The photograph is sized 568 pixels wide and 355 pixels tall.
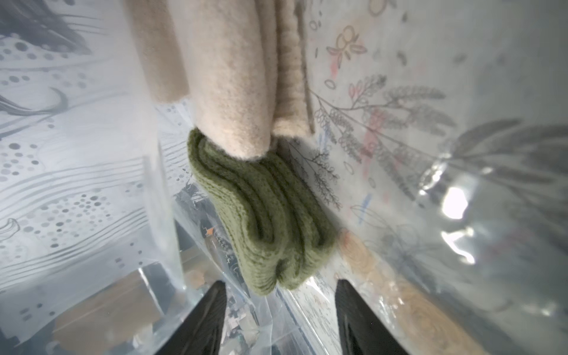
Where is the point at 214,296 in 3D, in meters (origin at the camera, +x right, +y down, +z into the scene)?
(-0.027, 0.045, 0.080)

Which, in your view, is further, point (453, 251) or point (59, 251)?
point (59, 251)

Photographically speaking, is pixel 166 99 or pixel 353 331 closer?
pixel 353 331

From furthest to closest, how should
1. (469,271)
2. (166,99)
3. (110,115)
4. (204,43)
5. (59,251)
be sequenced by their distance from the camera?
(59,251), (110,115), (166,99), (204,43), (469,271)

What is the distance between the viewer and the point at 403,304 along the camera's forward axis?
0.321 ft

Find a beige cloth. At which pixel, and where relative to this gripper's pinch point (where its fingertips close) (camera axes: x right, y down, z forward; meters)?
(233, 77), offset (-0.023, -0.094, -0.002)

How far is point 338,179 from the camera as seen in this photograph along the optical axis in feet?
0.352

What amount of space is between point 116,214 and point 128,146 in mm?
239

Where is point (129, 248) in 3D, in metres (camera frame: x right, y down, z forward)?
(-0.260, 0.114, 0.341)

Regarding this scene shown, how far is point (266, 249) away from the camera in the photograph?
0.116 m

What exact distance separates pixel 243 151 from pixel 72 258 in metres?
0.912

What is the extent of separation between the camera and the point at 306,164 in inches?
5.07

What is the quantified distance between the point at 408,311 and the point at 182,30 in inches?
6.69

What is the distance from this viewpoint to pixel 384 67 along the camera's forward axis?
6.7cm

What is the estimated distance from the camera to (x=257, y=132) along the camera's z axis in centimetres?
10.5

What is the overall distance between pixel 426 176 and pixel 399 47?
39mm

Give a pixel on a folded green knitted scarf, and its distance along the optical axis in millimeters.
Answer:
(264,215), 124 millimeters

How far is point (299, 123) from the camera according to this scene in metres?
0.117

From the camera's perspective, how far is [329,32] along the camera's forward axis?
80 mm
